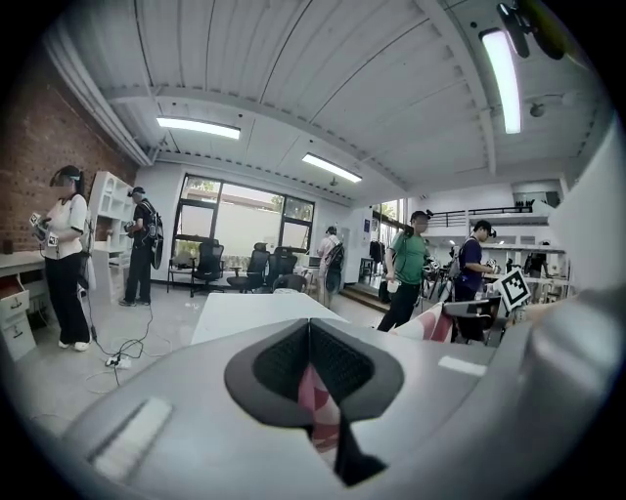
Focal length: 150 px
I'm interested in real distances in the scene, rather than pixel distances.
I'm wondering how far the point at <397, 226> is from the point at <309, 160>.
=> approx. 642cm
The point at <309, 160> — depth?
=> approx. 218cm
How much distance separates the camera from the point at <397, 226>?
=> approx. 676cm
Which of these two is further from the camera: the point at <232, 173>, the point at <237, 149>?
=> the point at <232, 173>
How far do you reckon the point at <341, 210> is from the point at <232, 173>?
=> approx. 339cm
Report the depth value at the point at <222, 227>.
=> approx. 326cm
The point at <341, 210> is it farther from camera than the point at <238, 243>? (Y/N)
=> Y
